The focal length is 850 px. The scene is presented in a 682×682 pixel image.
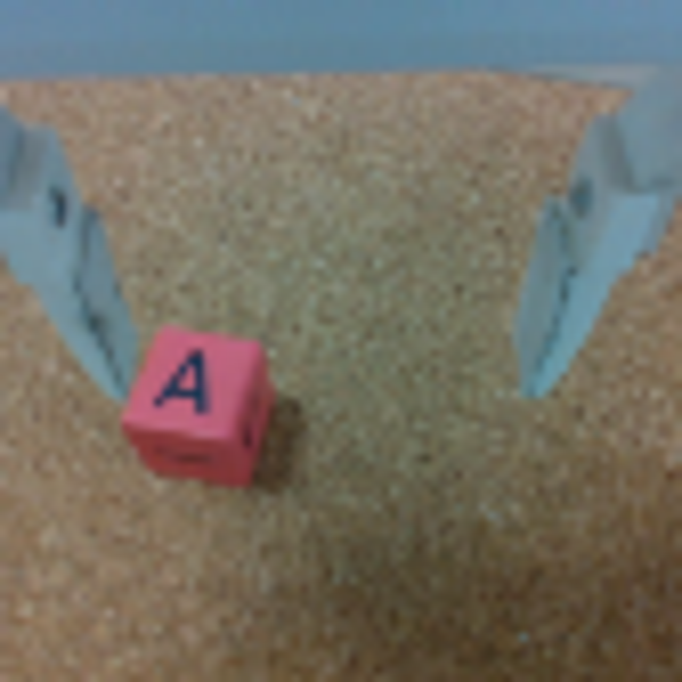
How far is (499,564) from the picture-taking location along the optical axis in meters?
0.26

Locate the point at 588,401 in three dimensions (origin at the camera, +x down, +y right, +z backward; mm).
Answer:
(20, 79, -284)

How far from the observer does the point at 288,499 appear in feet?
0.89

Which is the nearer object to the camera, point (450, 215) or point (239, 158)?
point (450, 215)

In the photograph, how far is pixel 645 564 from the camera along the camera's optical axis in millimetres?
254

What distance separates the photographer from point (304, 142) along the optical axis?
358 mm

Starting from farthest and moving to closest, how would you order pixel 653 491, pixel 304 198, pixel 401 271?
pixel 304 198 > pixel 401 271 > pixel 653 491

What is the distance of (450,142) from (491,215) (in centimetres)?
4.2

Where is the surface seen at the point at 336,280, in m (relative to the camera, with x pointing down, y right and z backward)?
(-0.023, -0.005, -0.318)

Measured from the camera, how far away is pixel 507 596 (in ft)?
0.82

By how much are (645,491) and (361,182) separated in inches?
6.33

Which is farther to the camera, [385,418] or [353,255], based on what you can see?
[353,255]

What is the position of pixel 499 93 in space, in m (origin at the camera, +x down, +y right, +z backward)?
(-0.107, 0.064, -0.367)

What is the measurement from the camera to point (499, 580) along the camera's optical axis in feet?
0.83

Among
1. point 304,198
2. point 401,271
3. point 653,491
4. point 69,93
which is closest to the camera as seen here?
point 653,491

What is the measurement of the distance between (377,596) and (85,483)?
0.10 meters

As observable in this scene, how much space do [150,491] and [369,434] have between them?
0.240 ft

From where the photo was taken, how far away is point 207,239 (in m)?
0.33

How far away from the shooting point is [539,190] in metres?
0.34

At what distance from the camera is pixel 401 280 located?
317 mm

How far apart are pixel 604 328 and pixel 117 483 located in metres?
0.17

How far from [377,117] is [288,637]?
216 millimetres

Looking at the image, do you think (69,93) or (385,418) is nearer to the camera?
(385,418)
